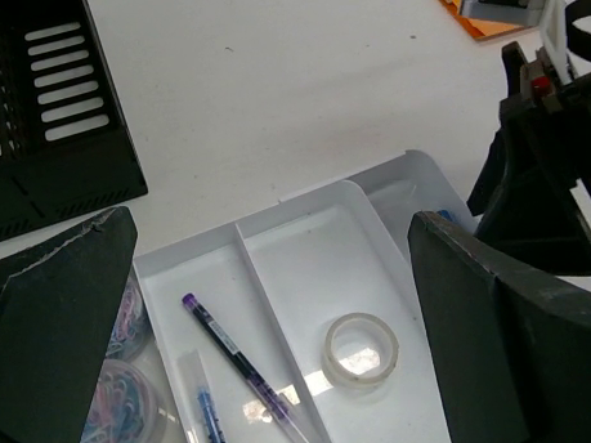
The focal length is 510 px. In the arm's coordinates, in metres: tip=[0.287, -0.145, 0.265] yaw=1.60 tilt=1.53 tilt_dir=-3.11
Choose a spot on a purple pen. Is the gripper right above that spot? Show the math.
Purple pen: pixel (246, 372)
Spot straight below the gripper: (259, 405)
Offset right in the image ≈ -0.009 m
Offset up in the image ≈ 0.019 m
Image right, in the arm's axes = (cos(yaw), sin(yaw)) = (cos(1.60), sin(1.60)) = (-0.029, 1.000)
Image up, in the arm's axes = (-sin(yaw), cos(yaw)) = (-1.000, -0.029)
Move = offset right × image right + offset up × image up = -0.009 × (-0.029, 1.000) + 0.019 × (-1.000, -0.029) = (-0.019, -0.010) m
Target = tip + move = (0.287, -0.145) + (-0.019, -0.010) = (0.268, -0.155) m
Length of the move = √((-0.019)² + (-0.010)²) = 0.021 m
Lined up (within 0.02 m)? 0.021 ≥ 0.02, so no
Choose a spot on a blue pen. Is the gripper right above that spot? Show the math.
Blue pen: pixel (209, 424)
Spot straight below the gripper: (259, 405)
Offset right in the image ≈ -0.032 m
Offset up in the image ≈ -0.013 m
Image right, in the arm's axes = (cos(yaw), sin(yaw)) = (cos(1.60), sin(1.60)) = (-0.029, 1.000)
Image up, in the arm's axes = (-sin(yaw), cos(yaw)) = (-1.000, -0.029)
Move = offset right × image right + offset up × image up = -0.032 × (-0.029, 1.000) + (-0.013) × (-1.000, -0.029) = (0.014, -0.032) m
Target = tip + move = (0.287, -0.145) + (0.014, -0.032) = (0.301, -0.177) m
Length of the move = √(0.014² + (-0.032)²) = 0.035 m
Lined up (within 0.02 m)? 0.035 ≥ 0.02, so no
